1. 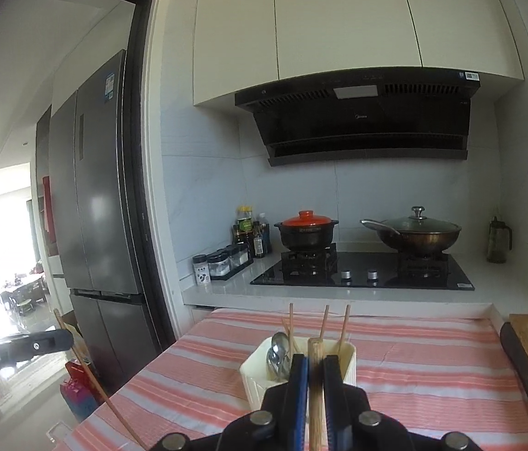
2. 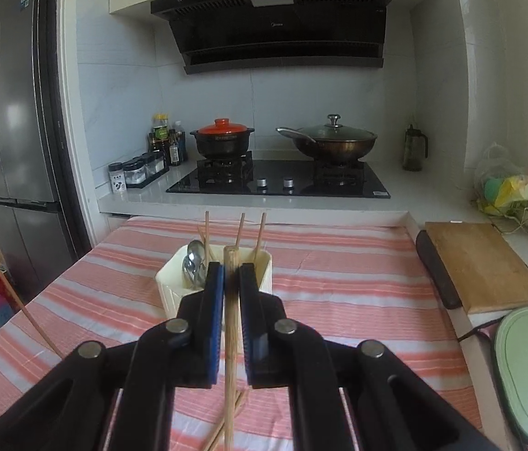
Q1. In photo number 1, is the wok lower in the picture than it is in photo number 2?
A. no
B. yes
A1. B

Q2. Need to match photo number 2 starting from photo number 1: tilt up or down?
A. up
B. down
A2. B

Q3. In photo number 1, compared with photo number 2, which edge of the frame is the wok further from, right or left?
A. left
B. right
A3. A

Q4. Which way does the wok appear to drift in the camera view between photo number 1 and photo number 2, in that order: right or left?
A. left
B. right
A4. A

